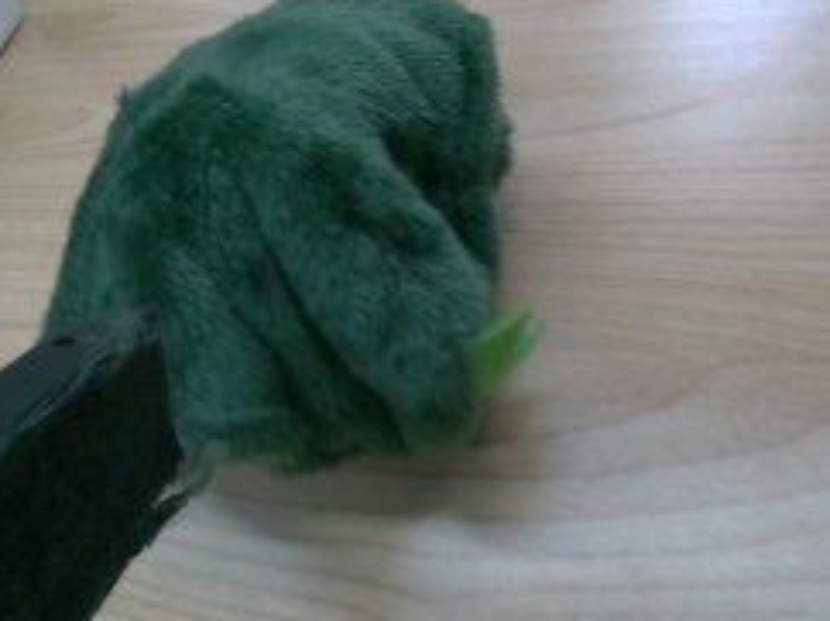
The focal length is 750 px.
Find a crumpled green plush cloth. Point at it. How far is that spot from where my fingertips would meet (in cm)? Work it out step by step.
Where the fingertips would meet: pixel (534, 334), depth ≈ 11.2 cm
Crumpled green plush cloth: pixel (317, 224), depth ≈ 14.4 cm
Ahead = object depth - fingertip depth = 14.4 - 11.2 = 3.2 cm
Right of the fingertips ≈ -3.9 cm
Down from the fingertips ≈ -1.9 cm
Straight-line distance = √(ahead² + right² + down²) = √(3.2² + (-3.9)² + (-1.9)²) = 5.4 cm
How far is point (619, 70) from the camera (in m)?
0.255
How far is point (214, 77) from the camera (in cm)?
15.8
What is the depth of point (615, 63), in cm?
25.8
